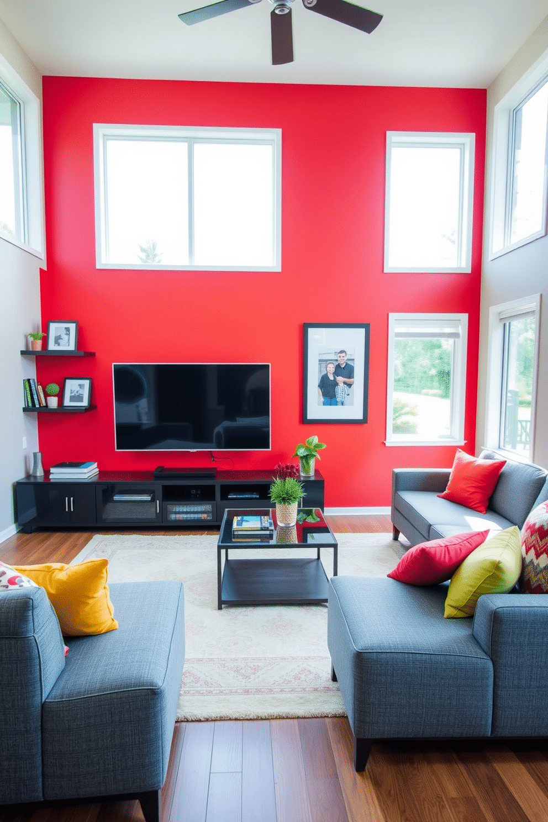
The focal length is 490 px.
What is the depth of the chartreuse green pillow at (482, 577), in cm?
183.2
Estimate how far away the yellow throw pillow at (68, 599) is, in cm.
164.1
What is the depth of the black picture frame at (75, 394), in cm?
452.0
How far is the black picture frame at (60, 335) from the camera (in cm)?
445.7
